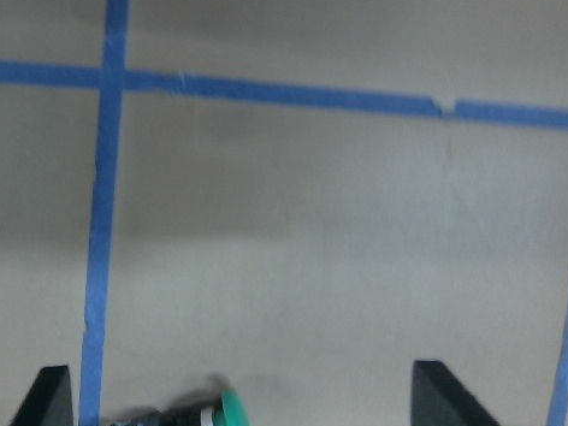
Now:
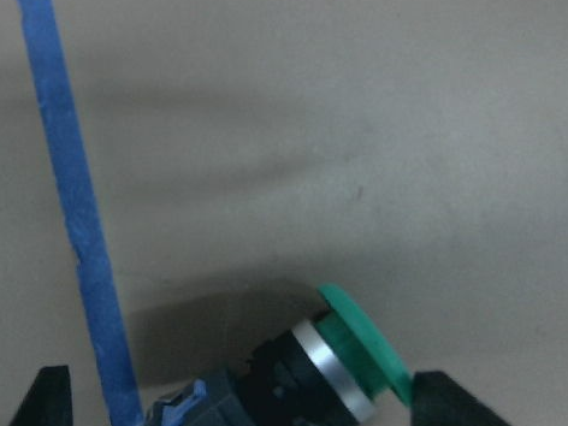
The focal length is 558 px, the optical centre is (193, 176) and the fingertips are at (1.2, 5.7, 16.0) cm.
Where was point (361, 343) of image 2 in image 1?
out of view
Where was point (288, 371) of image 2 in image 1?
out of view
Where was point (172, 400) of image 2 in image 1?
[123, 425]
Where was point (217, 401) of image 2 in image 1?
out of view
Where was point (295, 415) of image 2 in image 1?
out of view
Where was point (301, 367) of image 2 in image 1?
out of view
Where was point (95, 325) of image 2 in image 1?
[85, 368]
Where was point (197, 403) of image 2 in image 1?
out of view
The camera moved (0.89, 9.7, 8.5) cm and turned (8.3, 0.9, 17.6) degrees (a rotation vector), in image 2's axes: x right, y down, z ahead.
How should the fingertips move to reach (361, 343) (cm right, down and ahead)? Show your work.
Match in image 1: out of view, so can't triangulate
Depth by eye ≈ 15.0 cm
Right of the camera = (x - centre x) * depth / focal length = (361 - 193) * 15.0 / 558 = 4.5 cm
Down from the camera = (y - centre y) * depth / focal length = (343 - 176) * 15.0 / 558 = 4.5 cm
From the fingertips = (right, down, depth) - fingertips = (4.5, 4.5, 15.0) - (1.2, 5.7, 16.0) = (3.3, -1.2, -1.0) cm
If I closed now, would that point be between the fingertips? maybe
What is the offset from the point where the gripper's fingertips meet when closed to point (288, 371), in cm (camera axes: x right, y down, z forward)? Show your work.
Match in image 1: out of view, so can't triangulate
Depth by eye ≈ 15.0 cm
Right of the camera = (x - centre x) * depth / focal length = (288 - 193) * 15.0 / 558 = 2.6 cm
Down from the camera = (y - centre y) * depth / focal length = (371 - 176) * 15.0 / 558 = 5.2 cm
From the fingertips = (right, down, depth) - fingertips = (2.6, 5.2, 15.0) - (1.2, 5.7, 16.0) = (1.4, -0.5, -1.0) cm
If I closed now, would that point be between the fingertips? yes
